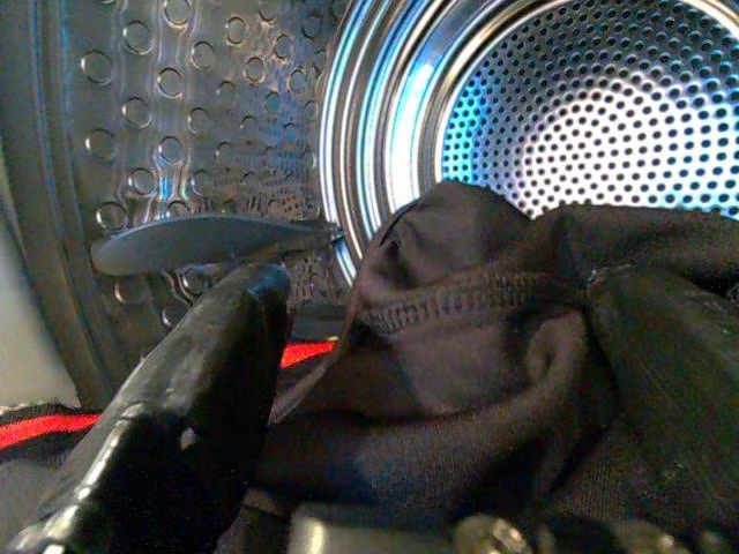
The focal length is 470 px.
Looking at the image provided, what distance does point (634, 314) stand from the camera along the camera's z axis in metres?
0.082

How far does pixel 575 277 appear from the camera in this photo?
10.5cm

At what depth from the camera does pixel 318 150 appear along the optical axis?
0.545 meters

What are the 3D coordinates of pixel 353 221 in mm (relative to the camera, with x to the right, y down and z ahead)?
(-20, -61, 563)

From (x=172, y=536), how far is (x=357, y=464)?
0.032 m

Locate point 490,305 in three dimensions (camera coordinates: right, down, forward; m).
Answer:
(0.025, 0.007, 0.098)

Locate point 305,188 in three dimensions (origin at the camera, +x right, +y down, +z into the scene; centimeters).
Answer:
(-7.6, -9.7, 54.6)

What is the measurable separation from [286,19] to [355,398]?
485 millimetres

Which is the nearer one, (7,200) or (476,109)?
(7,200)

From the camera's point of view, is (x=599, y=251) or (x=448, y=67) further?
(x=448, y=67)

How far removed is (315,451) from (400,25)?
1.729ft

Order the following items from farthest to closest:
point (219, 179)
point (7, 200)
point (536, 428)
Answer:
point (219, 179)
point (7, 200)
point (536, 428)

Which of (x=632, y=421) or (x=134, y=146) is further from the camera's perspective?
(x=134, y=146)

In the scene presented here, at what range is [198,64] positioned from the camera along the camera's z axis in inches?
15.81

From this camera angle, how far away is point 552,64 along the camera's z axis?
500mm

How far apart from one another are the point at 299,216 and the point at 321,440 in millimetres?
468

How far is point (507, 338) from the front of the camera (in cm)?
9.5

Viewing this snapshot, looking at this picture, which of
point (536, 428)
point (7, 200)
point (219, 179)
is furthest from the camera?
point (219, 179)

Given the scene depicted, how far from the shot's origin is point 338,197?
0.557m

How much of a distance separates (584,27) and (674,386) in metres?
0.515

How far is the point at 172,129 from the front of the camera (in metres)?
0.387

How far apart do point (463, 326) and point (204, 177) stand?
389 millimetres

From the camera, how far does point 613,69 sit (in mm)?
469
